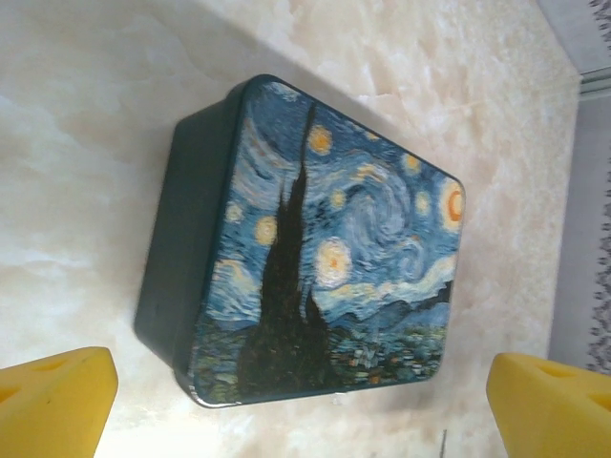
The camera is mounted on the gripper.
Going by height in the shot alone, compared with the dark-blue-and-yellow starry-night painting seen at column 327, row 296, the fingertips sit lower.
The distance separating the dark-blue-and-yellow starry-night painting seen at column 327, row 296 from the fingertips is 7.8 centimetres.
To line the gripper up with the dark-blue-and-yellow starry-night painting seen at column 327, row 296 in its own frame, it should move 1.2 centimetres to the right and 2.9 centimetres down.
